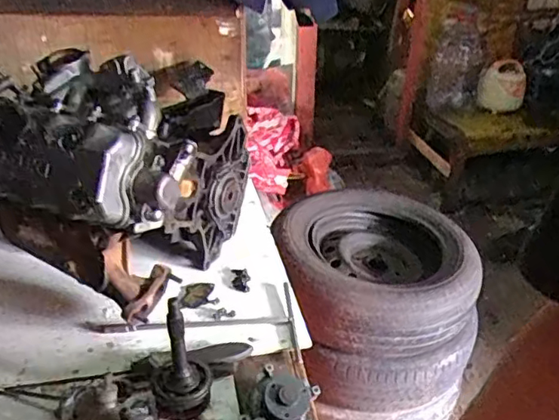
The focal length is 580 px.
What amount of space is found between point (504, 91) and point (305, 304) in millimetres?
1799

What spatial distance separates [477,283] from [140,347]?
0.797m

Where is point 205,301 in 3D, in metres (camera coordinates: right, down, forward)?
(-0.127, 0.157, 1.002)

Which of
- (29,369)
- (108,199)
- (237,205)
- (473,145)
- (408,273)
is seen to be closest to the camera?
(108,199)

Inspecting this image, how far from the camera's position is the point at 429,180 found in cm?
276.3

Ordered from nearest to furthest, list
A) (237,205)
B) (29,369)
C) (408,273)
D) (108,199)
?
(108,199), (29,369), (237,205), (408,273)

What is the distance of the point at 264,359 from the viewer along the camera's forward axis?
893 millimetres

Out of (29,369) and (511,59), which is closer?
(29,369)

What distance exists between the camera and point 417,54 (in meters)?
2.814

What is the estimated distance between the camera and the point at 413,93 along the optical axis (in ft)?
8.788

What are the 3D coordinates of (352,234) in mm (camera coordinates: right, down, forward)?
(195, 66, 1535)

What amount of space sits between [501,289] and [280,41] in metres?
1.449

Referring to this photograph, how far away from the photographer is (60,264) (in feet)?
3.091

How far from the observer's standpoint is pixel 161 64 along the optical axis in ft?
4.178

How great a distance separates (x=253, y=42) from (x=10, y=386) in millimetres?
1969

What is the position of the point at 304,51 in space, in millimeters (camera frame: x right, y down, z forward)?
(121, -731, 2797)

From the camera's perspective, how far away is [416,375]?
1310 millimetres

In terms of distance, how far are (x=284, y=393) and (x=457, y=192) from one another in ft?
6.270

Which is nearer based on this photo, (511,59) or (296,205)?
(296,205)

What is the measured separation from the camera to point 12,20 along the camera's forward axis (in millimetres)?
1154

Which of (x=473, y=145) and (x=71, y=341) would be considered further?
(x=473, y=145)

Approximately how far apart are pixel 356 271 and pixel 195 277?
19.07 inches

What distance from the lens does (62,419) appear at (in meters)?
0.779
